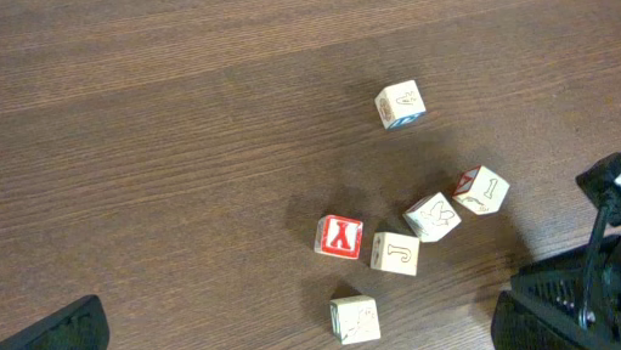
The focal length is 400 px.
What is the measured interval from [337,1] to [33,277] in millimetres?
363

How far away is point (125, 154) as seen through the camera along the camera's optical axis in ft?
1.08

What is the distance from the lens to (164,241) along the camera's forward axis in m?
0.32

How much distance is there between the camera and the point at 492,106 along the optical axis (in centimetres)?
39.7

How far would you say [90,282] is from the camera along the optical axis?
305 mm

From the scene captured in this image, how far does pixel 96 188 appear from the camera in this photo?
0.32 meters

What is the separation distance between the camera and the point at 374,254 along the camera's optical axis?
333mm

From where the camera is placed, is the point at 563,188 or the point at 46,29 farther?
the point at 563,188

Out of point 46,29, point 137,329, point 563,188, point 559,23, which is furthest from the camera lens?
point 559,23

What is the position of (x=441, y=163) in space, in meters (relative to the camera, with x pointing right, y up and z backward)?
(0.124, 0.011, -0.375)

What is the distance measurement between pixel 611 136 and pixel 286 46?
1.144ft

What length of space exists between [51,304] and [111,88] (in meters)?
0.18

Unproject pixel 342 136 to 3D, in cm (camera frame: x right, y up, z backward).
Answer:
(2.9, 3.5, -36.4)

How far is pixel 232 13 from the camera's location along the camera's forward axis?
0.37 metres

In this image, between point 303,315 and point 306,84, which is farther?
point 306,84

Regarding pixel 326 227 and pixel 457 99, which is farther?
pixel 457 99

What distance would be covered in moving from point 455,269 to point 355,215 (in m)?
0.10

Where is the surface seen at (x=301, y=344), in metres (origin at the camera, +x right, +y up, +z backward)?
(-0.007, -0.139, -0.321)

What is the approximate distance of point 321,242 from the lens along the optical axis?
312mm

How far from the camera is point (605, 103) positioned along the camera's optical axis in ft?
1.38

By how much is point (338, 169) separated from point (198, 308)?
16.6cm

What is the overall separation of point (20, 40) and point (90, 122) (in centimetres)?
9.8

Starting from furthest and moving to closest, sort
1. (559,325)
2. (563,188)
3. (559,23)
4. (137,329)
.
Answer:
1. (559,23)
2. (563,188)
3. (137,329)
4. (559,325)
